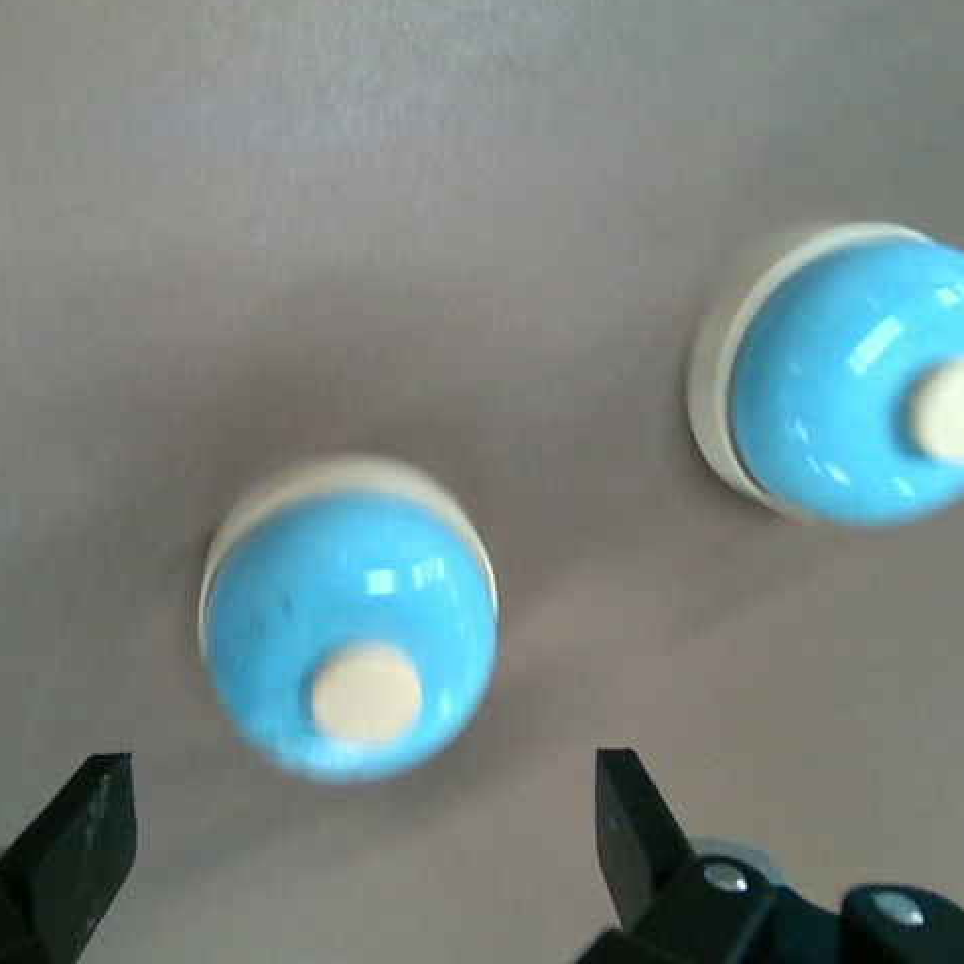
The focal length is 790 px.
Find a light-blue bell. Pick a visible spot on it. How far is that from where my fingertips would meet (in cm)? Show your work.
Where the fingertips would meet: pixel (365, 766), depth ≈ 16.4 cm
Light-blue bell: pixel (861, 380), depth ≈ 14.1 cm
Forward = object depth − fingertip depth = 14.1 − 16.4 = -2.3 cm
Right of the fingertips ≈ 9.1 cm
Down from the fingertips ≈ -7.8 cm
Total distance = √(forward² + right² + down²) = √((-2.3)² + 9.1² + (-7.8)²) = 12.2 cm
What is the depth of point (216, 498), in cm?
16.6
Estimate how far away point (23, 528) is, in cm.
16.1
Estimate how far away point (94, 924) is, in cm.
13.0
